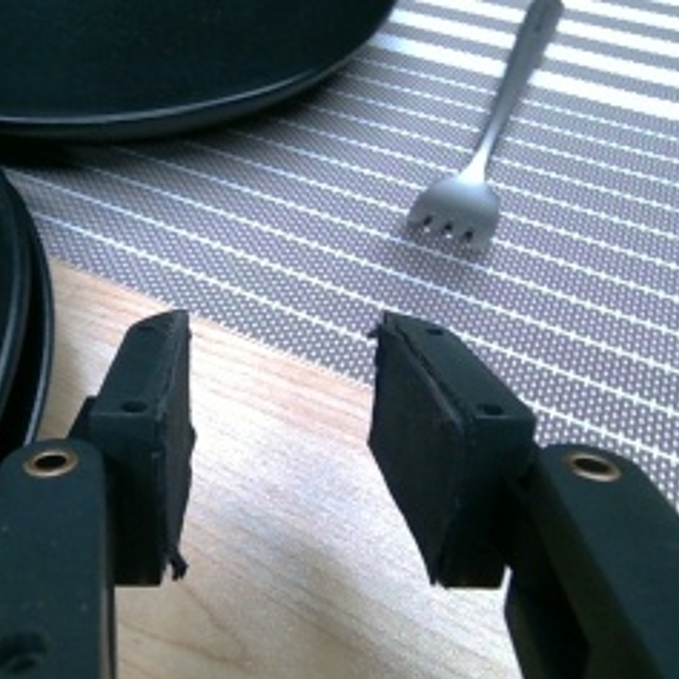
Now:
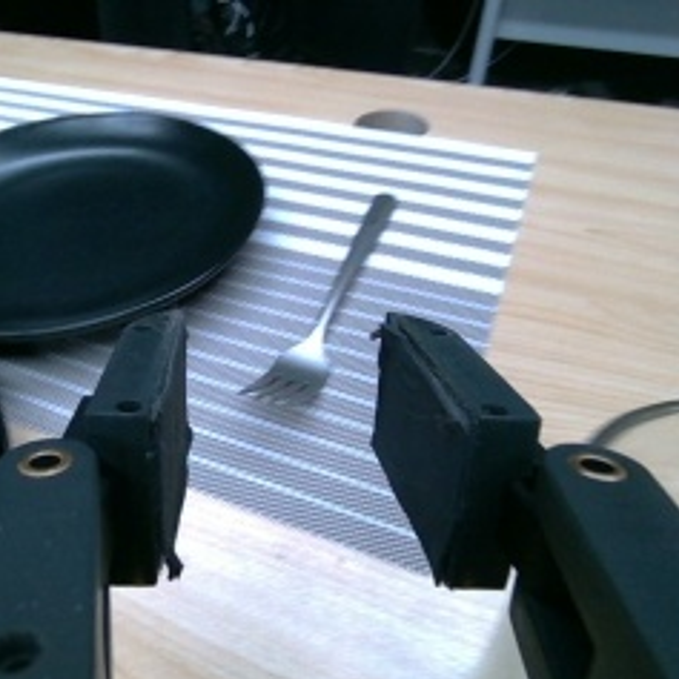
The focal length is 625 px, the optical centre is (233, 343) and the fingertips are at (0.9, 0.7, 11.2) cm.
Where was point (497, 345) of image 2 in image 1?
out of view
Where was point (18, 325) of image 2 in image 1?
[50, 114]
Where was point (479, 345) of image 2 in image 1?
out of view
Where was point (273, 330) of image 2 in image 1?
[412, 158]
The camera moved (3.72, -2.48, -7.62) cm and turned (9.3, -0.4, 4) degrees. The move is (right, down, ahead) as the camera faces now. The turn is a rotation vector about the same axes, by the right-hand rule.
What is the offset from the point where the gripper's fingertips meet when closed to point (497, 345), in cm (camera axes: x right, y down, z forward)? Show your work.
Same point in image 1: out of view, so can't triangulate
Depth by eye ≈ 26.9 cm
Right of the camera = (x - centre x) × depth / focal length = (497 - 233) × 26.9 / 625 = 11.4 cm
Down from the camera = (y - centre y) × depth / focal length = (345 - 343) × 26.9 / 625 = 0.1 cm
Offset = (right, down, depth) - fingertips = (11.4, 0.1, 26.9) - (0.9, 0.7, 11.2) = (10.5, -0.6, 15.7) cm
Would closing now pinch that exact spot? no
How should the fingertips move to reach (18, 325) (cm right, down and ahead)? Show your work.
Same point in image 1: (50, 114)
Lens distortion: small
Without the rotation = (50, 114) rotated by (-9.3, 0.4, -4) degrees = (51, 236)
Parallax in y = 236 - 325 = -89 px
Pixels from centre = 236 - 343 = -107 px
Depth = (focal length × move down - pixels from centre × move ahead) / parallax = (625 × (-2.48) - (-107) × (-7.62)) / (-89) = (-1550 - 815.34) / (-89) = -2365.34 / (-89) = 26.6 cm
Right of the camera = (x - centre x) × depth / focal length = (18 - 233) × 26.6 / 625 = -9.2 cm
Down from the camera = (y - centre y) × depth / focal length = (325 - 343) × 26.6 / 625 = -0.8 cm
Offset = (right, down, depth) - fingertips = (-9.2, -0.8, 26.6) - (0.9, 0.7, 11.2) = (-10.1, -1.5, 15.4) cm
Would closing now pinch that exact spot? no
